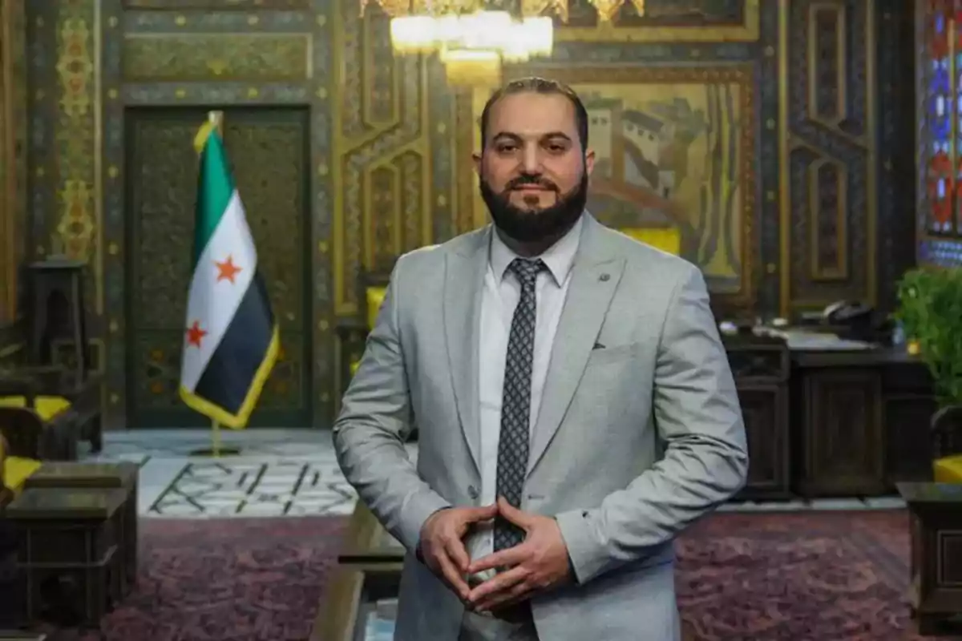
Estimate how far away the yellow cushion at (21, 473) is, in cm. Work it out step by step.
Edges: (4, 464), (41, 464)
Actual span ≈ 15.2 cm
Span in the image = 41 - 4 = 37 px
Focal length ≈ 1430 px
Distance = focal length × actual span / span in the image = 1430 × 15.2 / 37 = 587.5 cm
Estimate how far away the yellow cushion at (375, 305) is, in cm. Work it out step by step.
Edges: (370, 286), (370, 330)
Actual span ≈ 27.9 cm
Span in the image = 330 - 286 = 44 px
Distance = focal length × actual span / span in the image = 1430 × 27.9 / 44 = 906.8 cm
